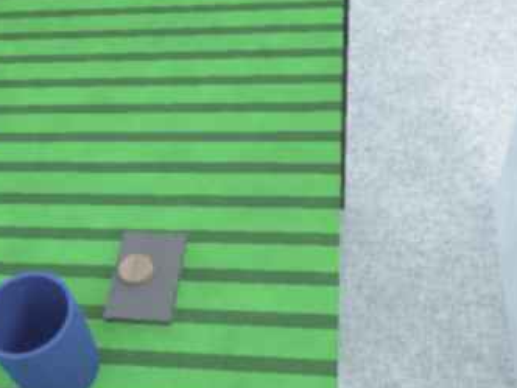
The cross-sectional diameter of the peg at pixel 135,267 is 33 mm.
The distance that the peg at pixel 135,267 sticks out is 6 mm.
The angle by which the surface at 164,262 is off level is 0°.
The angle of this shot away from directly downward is 39°.
